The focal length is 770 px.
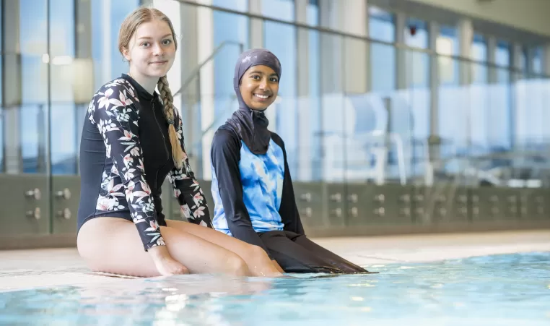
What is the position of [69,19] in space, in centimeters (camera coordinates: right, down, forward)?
(-180, -125, 677)

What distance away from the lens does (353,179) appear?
31.4 ft

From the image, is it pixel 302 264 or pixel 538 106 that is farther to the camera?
pixel 538 106

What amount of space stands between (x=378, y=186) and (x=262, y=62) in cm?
595

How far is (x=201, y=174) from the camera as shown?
7398mm

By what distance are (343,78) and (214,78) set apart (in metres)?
2.51

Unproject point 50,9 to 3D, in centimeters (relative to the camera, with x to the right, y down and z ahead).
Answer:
(-195, -134, 673)

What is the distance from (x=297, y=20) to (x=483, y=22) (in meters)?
5.22

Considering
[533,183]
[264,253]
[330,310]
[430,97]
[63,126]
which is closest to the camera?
[330,310]

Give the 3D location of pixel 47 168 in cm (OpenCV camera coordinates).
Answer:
(-195, 5, 664)

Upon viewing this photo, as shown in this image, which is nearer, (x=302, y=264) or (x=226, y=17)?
(x=302, y=264)

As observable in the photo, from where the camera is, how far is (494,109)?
12.6m

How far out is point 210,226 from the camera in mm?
3801

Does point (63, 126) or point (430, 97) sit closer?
point (63, 126)

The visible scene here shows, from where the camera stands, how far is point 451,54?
11758 millimetres

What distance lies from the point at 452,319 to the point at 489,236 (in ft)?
24.1

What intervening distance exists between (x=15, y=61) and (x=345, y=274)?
13.5 feet

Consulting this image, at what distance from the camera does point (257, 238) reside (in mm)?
3771

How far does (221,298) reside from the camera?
272 centimetres

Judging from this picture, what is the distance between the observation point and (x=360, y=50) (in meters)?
9.99

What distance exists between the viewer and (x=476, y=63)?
12.3 meters

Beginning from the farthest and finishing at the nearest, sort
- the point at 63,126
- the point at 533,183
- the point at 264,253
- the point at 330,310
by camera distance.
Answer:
the point at 533,183 → the point at 63,126 → the point at 264,253 → the point at 330,310

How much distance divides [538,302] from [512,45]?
38.0ft
